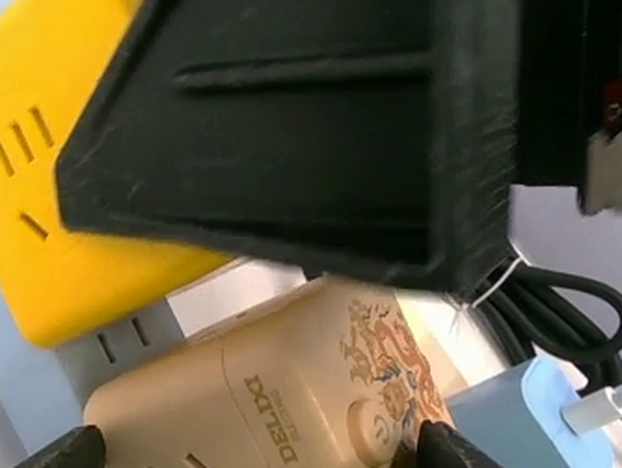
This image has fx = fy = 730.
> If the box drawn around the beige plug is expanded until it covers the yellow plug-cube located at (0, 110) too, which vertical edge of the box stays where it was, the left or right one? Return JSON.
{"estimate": "right"}
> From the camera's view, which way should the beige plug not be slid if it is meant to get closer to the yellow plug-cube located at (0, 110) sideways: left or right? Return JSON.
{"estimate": "right"}
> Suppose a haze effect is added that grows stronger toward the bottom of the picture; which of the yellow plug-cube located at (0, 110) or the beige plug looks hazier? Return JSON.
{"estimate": "the beige plug"}
